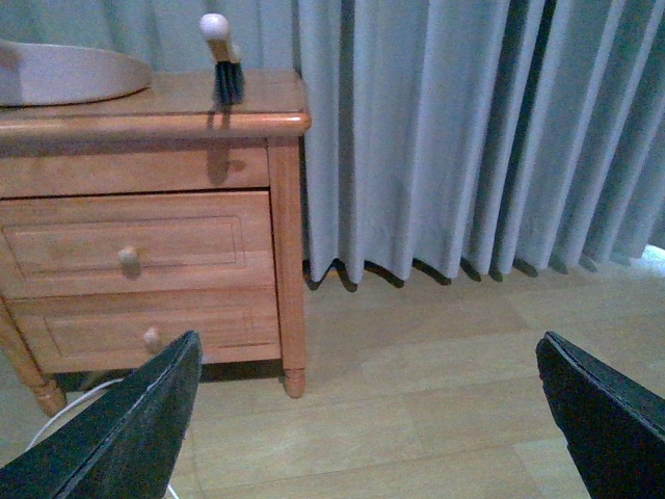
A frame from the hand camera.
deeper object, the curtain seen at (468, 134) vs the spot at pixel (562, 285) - The spot at pixel (562, 285).
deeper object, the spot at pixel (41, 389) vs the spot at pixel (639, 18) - The spot at pixel (639, 18).
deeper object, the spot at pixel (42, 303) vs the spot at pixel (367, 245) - The spot at pixel (367, 245).
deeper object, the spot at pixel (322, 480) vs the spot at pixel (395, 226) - The spot at pixel (395, 226).
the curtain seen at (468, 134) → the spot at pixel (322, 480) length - 68.0 cm.
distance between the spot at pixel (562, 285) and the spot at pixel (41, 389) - 115.8 cm.
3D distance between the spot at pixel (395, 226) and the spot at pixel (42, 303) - 64.8 cm.
